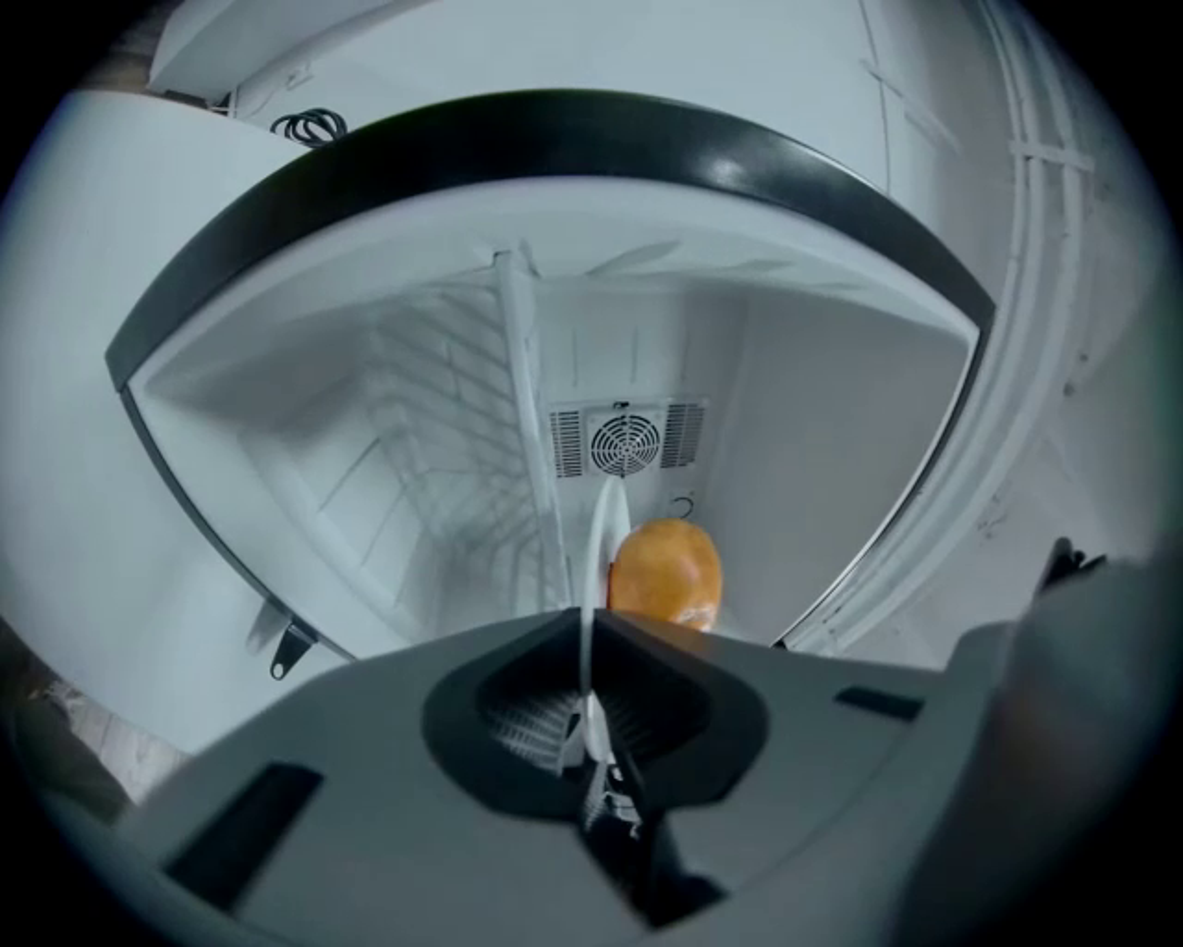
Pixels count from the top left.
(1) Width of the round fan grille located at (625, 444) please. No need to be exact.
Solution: Around 3 in across.
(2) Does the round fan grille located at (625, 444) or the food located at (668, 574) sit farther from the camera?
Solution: The farther one is the round fan grille.
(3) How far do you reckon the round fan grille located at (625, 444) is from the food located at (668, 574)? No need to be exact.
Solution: My estimate is 8 in.
